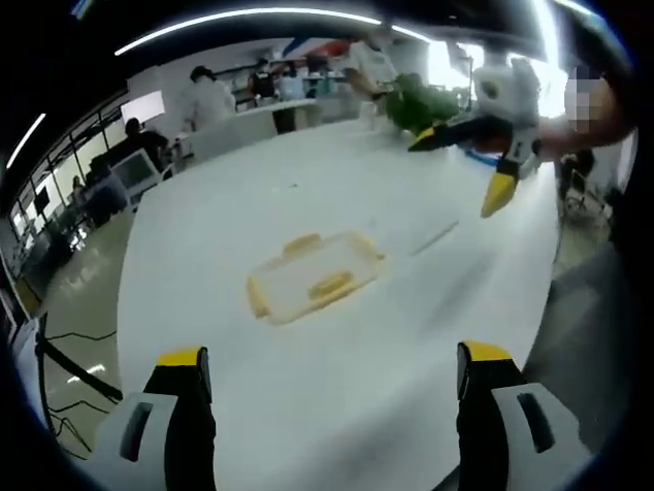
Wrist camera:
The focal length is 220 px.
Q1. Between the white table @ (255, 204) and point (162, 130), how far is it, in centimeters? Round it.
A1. 300 cm.

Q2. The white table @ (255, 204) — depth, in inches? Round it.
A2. 19 in.

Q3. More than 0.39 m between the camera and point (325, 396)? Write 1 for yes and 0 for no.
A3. 0

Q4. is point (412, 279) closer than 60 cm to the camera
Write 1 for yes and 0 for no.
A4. 1

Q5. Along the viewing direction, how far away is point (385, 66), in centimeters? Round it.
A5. 122 cm.

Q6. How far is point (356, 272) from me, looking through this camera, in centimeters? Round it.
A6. 32 cm.

